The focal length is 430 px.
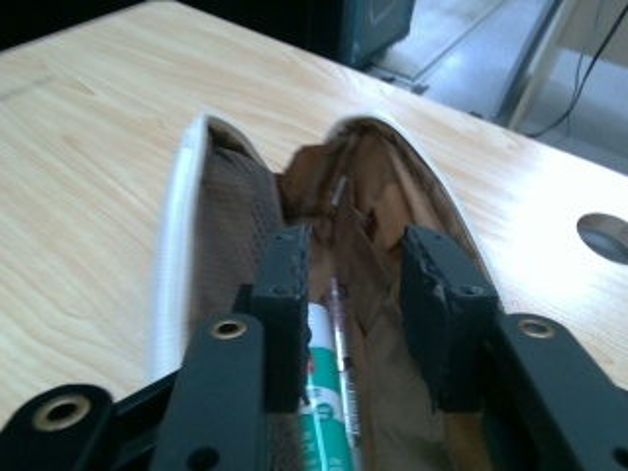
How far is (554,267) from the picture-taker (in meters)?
0.277

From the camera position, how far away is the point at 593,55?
1211mm

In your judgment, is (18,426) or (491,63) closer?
(18,426)

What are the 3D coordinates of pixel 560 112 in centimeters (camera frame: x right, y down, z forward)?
(90.3, -45.0, 153.7)

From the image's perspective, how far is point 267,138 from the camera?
0.352 meters

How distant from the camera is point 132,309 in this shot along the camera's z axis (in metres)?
0.241

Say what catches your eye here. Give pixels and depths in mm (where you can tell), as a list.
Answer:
- pouch (230, 207)
- green-and-white tube (322, 391): 184 mm
- thin pen (344, 344)

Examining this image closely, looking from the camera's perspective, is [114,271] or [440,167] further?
[440,167]

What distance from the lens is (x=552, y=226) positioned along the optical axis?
302 mm

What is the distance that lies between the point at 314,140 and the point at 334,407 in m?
0.231

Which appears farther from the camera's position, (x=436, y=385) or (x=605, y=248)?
(x=605, y=248)

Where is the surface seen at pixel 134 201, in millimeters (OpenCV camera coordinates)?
(-124, -24, 296)

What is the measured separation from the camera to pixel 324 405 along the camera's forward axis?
7.07 inches

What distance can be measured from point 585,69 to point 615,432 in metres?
1.554

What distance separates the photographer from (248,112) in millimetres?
375

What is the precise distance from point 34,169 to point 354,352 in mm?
266

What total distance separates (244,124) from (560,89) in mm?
1666

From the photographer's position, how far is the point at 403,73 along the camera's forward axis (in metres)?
1.726
